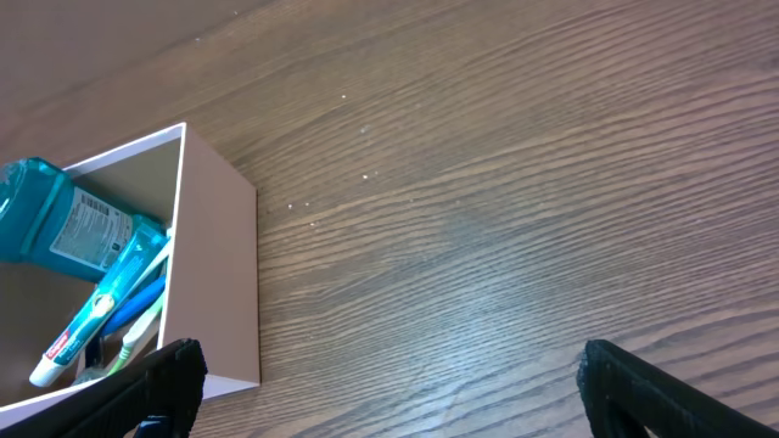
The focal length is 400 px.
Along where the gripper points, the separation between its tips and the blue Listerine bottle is 19.4 cm.
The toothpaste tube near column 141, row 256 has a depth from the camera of 33.2 cm.
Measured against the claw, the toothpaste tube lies left.
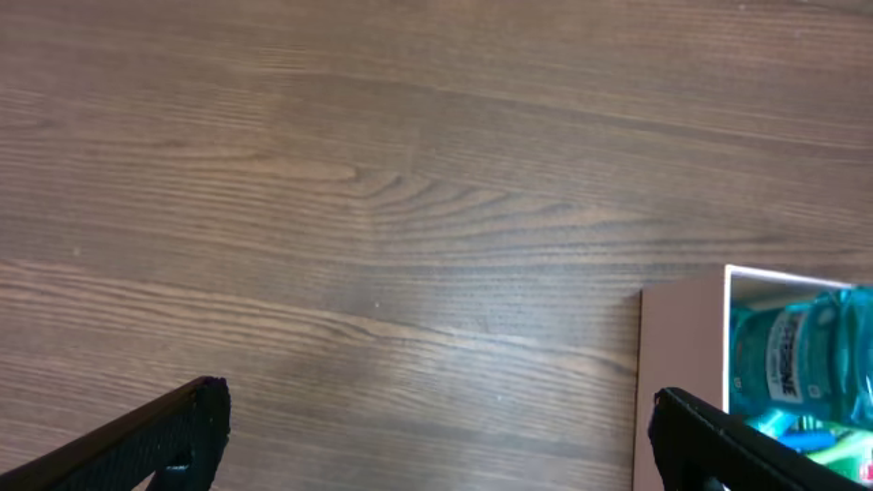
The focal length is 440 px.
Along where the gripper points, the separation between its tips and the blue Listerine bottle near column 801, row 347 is 13.0 cm.
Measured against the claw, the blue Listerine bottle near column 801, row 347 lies right.
